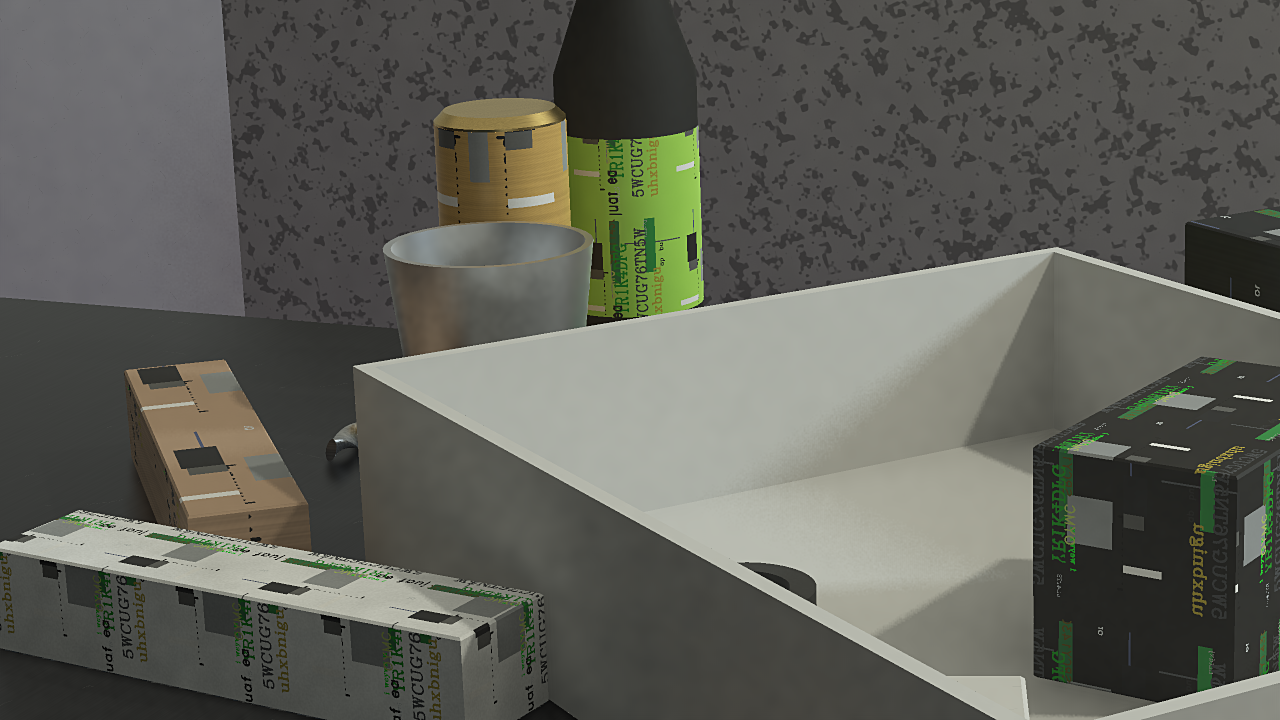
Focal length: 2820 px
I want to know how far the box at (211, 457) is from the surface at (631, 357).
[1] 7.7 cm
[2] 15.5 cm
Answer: [2] 15.5 cm
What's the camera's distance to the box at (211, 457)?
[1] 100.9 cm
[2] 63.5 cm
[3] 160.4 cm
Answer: [1] 100.9 cm
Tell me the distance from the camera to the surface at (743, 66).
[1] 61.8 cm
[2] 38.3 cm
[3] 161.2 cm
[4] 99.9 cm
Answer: [3] 161.2 cm
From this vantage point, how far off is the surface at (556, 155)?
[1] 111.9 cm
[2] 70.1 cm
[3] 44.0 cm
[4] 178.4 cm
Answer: [1] 111.9 cm
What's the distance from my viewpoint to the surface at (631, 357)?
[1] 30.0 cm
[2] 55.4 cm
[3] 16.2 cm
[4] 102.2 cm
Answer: [4] 102.2 cm
